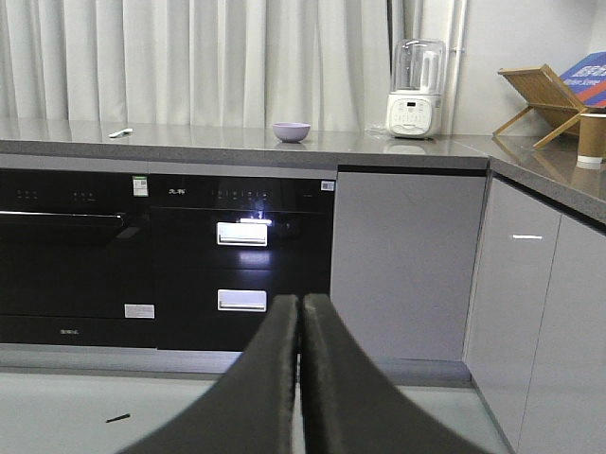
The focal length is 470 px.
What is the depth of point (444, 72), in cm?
180.0
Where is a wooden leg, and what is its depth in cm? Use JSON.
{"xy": [526, 109], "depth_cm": 193.5}
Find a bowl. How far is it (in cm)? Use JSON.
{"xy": [287, 131], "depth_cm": 155.9}
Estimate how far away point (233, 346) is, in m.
1.647
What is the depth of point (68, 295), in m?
1.589
